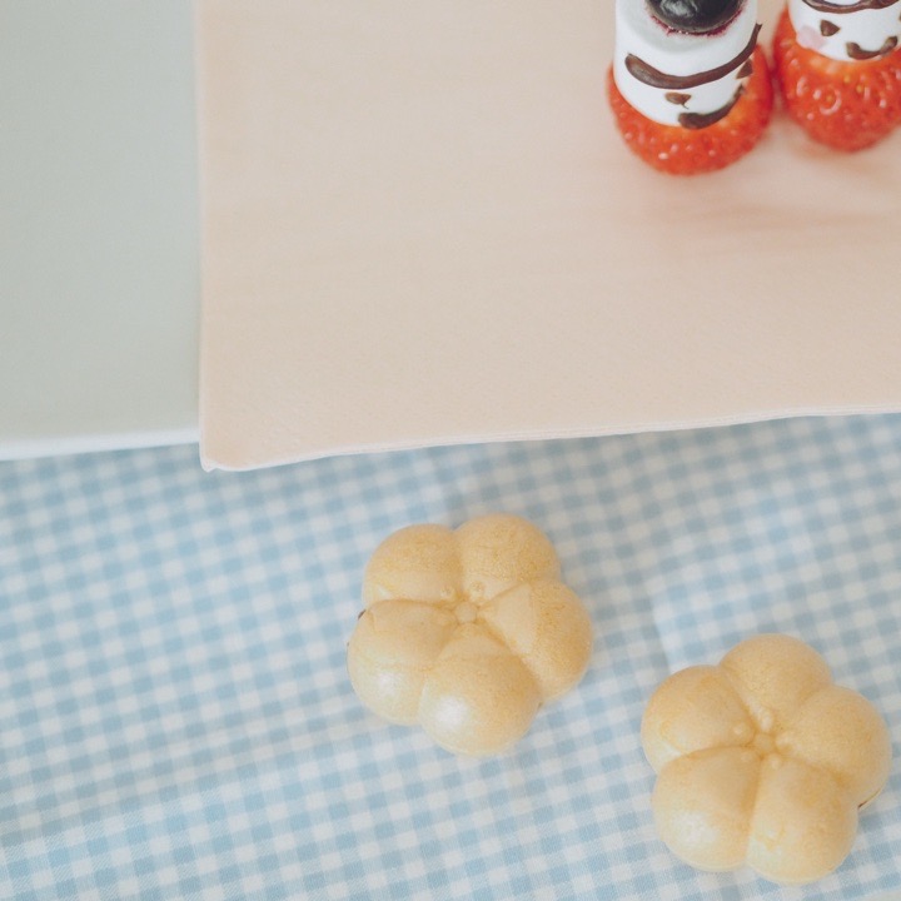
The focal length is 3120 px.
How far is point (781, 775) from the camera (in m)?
0.589
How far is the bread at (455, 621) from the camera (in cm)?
61.3
